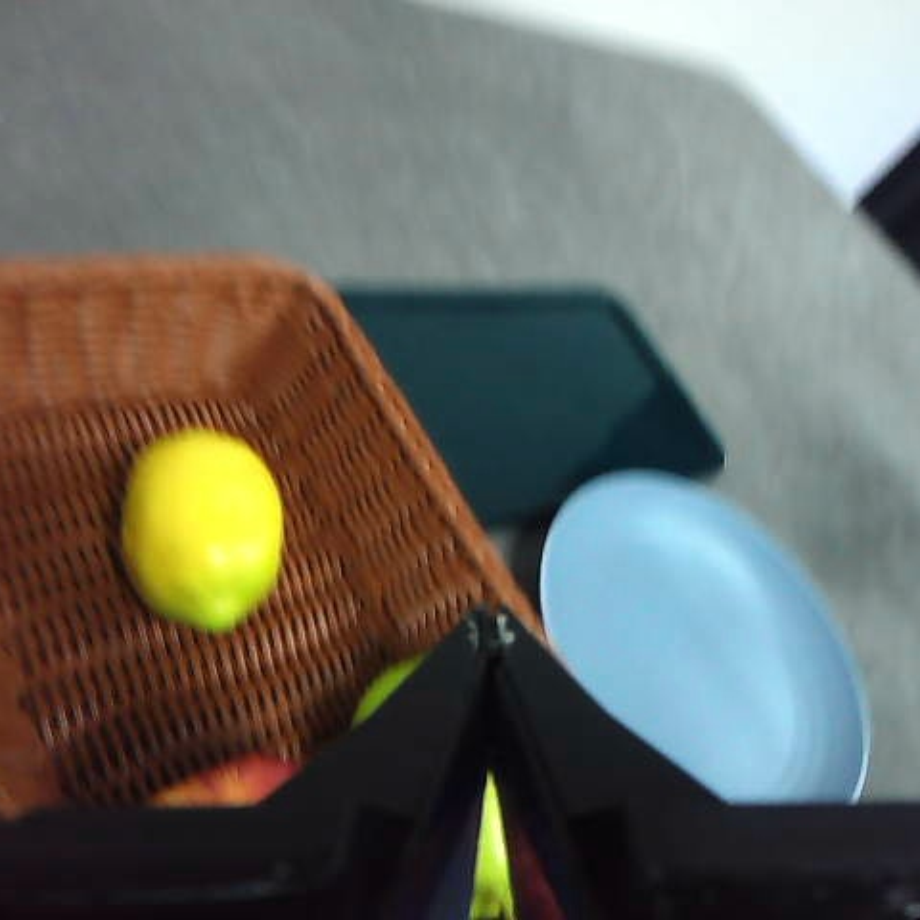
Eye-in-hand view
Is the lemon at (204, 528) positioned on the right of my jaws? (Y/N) N.
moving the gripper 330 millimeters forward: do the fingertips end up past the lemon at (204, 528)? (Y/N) Y.
